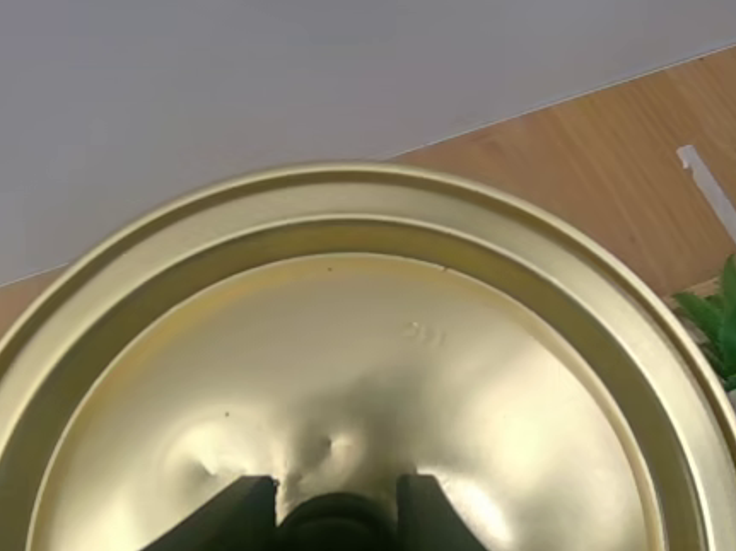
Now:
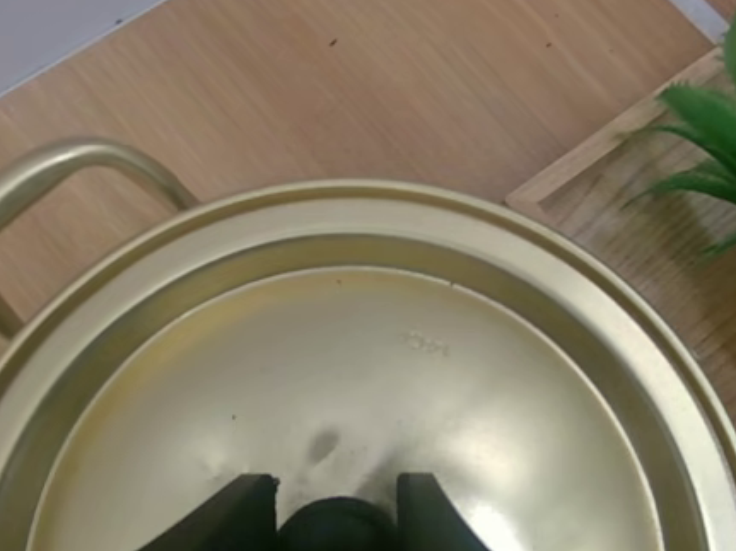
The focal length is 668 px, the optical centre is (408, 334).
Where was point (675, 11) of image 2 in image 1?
[727, 235]
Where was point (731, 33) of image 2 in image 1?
[725, 269]
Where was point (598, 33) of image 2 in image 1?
[668, 238]
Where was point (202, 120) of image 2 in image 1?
hidden
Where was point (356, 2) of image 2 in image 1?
[513, 182]
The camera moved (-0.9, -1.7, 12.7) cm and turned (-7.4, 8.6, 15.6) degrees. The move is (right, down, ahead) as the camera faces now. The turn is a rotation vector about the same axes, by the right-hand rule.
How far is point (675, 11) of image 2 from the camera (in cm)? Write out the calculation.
Match in image 1: (727, 235)
Lens distortion: small
With the camera's turn undone = (727, 235) rotated by (7.4, -8.6, -15.6) degrees = (573, 85)
Parallax in x = 573 - 675 = -102 px
Pixels from centre = 573 - 408 = 165 px
Depth = (focal length × move right - pixels from centre × move ahead) / parallax = (668 × (-0.9) - 165 × 12.7) / (-102) = (-601.2 - 2095.5) / (-102) = -2696.7 / (-102) = 26.4 cm
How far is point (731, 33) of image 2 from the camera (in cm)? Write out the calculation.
Match in image 1: (725, 269)
Lens distortion: small
With the camera's turn undone = (725, 269) rotated by (7.4, -8.6, -15.6) degrees = (578, 119)
Parallax in x = 578 - 731 = -153 px
Pixels from centre = 578 - 408 = 170 px
Depth = (focal length × move right - pixels from centre × move ahead) / parallax = (668 × (-0.9) - 170 × 12.7) / (-153) = (-601.2 - 2159) / (-153) = -2760.2 / (-153) = 18.0 cm
